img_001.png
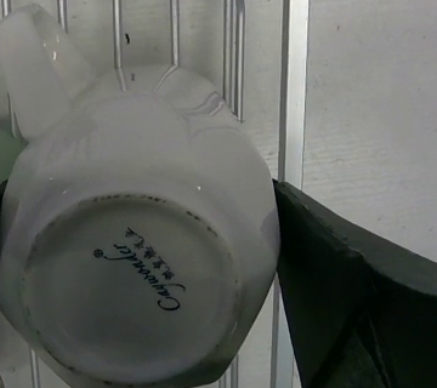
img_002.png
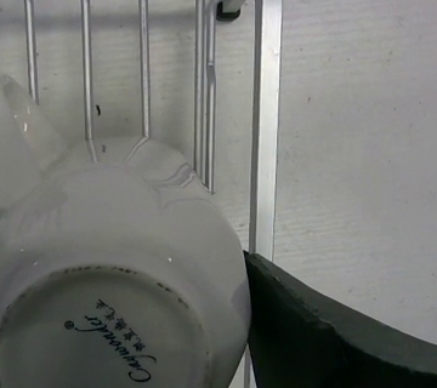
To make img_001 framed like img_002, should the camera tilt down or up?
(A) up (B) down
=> (A)
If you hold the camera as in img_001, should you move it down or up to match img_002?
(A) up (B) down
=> (A)
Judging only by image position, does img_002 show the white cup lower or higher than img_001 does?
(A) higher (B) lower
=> (B)
